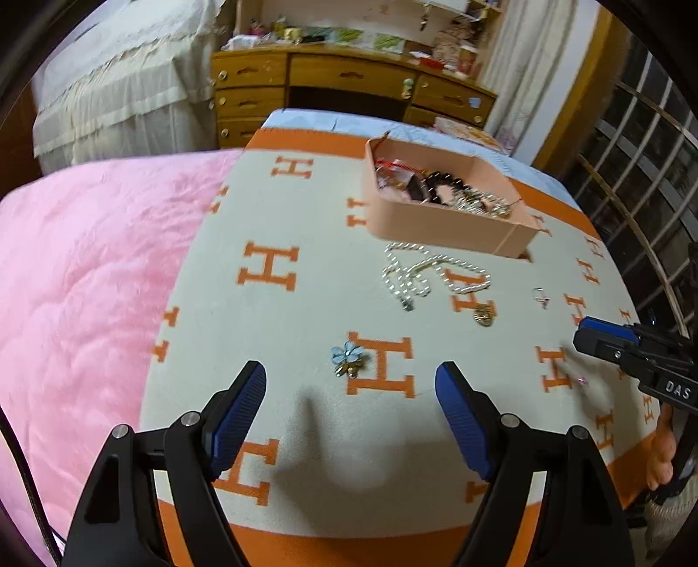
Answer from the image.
* **the point at (184, 384) observed depth:** 15 cm.
* **depth to the red stone @ (541, 298):** 23 cm.
* **range to the blue flower brooch @ (347, 357):** 16 cm.
* **the gold pendant @ (484, 314) to the blue flower brooch @ (347, 357) straight line:** 13 cm.
* **range to the point at (429, 487):** 13 cm.
